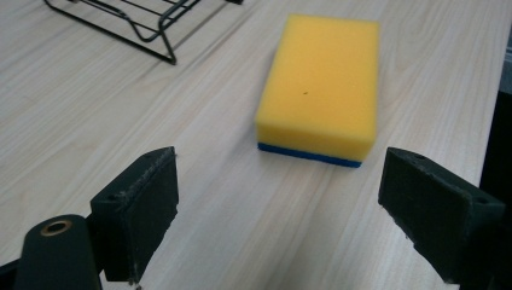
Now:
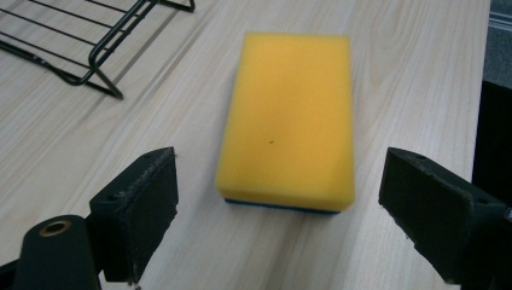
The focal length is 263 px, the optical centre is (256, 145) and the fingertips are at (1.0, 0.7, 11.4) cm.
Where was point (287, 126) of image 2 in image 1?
[320, 83]
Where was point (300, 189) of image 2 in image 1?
[327, 129]
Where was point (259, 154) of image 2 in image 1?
[294, 100]
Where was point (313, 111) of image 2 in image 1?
[343, 74]
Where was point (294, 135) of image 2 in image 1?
[325, 90]
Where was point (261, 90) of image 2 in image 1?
[299, 55]
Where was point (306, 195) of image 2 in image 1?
[332, 134]
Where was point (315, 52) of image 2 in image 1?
[349, 32]
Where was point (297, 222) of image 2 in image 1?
[320, 173]
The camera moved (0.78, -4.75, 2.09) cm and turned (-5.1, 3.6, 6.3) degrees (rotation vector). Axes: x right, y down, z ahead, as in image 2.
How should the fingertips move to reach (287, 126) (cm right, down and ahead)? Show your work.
In image 1: (320, 83)
Lens distortion: small
Without the rotation = (320, 83) rotated by (5.1, -3.6, -6.3) degrees = (296, 53)
Disparity in y = 53 − 126 = -73 px
Pixels from centre = 53 − 145 = -92 px
Depth = (focal length × move down − pixels from centre × move ahead) ÷ disparity = (263 × (-4.75) − (-92) × 2.09) ÷ (-73) = (-1249.25 − (-192.28)) ÷ (-73) = -1056.97 ÷ (-73) = 14.5 cm
Right of the camera = (x − centre x) × depth ÷ focal length = (287 − 256) × 14.5 ÷ 263 = 1.7 cm
Down from the camera = (y − centre y) × depth ÷ focal length = (126 − 145) × 14.5 ÷ 263 = -1.0 cm
From the fingertips = (right, down, depth) − fingertips = (1.7, -1.0, 14.5) − (1.0, 0.7, 11.4) = (0.7, -1.7, 3.1) cm
Between the fingers? no
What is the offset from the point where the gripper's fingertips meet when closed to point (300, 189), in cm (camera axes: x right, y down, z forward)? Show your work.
In image 1: (327, 129)
Lens distortion: small
Without the rotation = (327, 129) rotated by (5.1, -3.6, -6.3) degrees = (307, 99)
Disparity in y = 99 − 189 = -90 px
Pixels from centre = 99 − 145 = -46 px
Depth = (focal length × move down − pixels from centre × move ahead) ÷ disparity = (263 × (-4.75) − (-46) × 2.09) ÷ (-90) = (-1249.25 − (-96.14)) ÷ (-90) = -1153.11 ÷ (-90) = 12.8 cm
Right of the camera = (x − centre x) × depth ÷ focal length = (300 − 256) × 12.8 ÷ 263 = 2.1 cm
Down from the camera = (y − centre y) × depth ÷ focal length = (189 − 145) × 12.8 ÷ 263 = 2.1 cm
From the fingertips = (right, down, depth) − fingertips = (2.1, 2.1, 12.8) − (1.0, 0.7, 11.4) = (1.1, 1.4, 1.4) cm
Between the fingers? maybe
